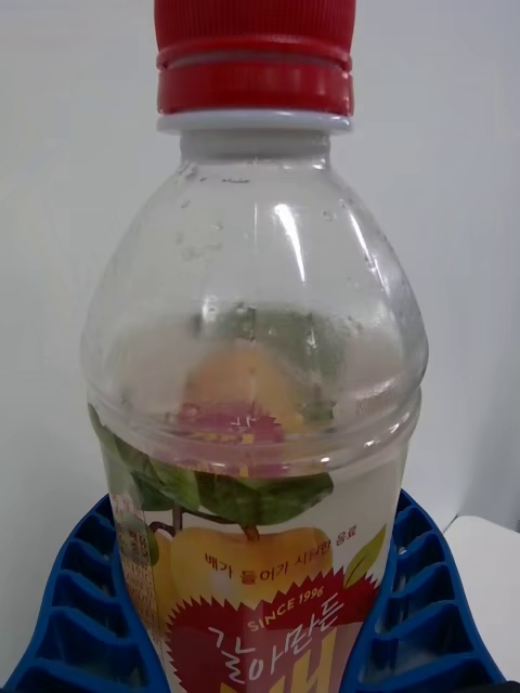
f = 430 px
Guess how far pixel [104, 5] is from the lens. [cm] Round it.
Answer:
19
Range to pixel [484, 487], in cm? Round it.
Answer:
80
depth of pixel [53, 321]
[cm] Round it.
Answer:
20
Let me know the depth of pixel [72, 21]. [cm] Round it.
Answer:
19
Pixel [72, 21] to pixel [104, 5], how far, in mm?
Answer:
19
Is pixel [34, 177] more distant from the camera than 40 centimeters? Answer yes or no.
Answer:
no
